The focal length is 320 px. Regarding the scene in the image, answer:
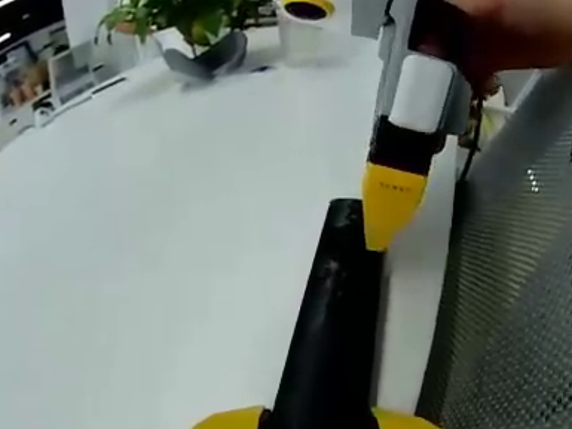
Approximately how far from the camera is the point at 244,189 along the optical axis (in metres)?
0.25

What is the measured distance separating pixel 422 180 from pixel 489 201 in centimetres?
9.3

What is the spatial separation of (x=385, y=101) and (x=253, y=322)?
0.12 metres

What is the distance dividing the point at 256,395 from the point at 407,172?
12.1 cm

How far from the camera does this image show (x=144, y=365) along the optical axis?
0.14m

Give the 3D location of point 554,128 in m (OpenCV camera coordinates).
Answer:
(0.152, -0.057, 0.128)

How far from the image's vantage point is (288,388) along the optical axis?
0.12 m

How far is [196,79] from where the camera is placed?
0.59 metres

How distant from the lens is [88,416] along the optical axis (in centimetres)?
11.8

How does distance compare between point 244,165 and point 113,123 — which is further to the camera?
point 113,123

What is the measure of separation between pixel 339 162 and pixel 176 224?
0.15m

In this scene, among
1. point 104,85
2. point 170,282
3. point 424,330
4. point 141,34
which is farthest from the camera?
point 104,85

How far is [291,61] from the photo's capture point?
578 mm

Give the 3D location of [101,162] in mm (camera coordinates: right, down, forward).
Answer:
(-236, -72, 349)

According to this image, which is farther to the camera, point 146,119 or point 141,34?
point 141,34

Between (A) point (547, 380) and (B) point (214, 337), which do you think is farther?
(B) point (214, 337)

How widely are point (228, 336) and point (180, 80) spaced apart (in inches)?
24.47

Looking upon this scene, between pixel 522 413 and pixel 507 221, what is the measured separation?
0.11 meters

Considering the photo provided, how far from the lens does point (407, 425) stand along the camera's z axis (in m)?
0.08

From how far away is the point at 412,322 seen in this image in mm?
144

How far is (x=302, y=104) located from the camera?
39.5 cm

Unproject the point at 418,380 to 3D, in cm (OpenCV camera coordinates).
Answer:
(5.9, 7.5, 11.9)

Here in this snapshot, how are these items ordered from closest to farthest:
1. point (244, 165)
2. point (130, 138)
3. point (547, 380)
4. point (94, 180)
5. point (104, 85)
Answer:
1. point (547, 380)
2. point (244, 165)
3. point (94, 180)
4. point (130, 138)
5. point (104, 85)
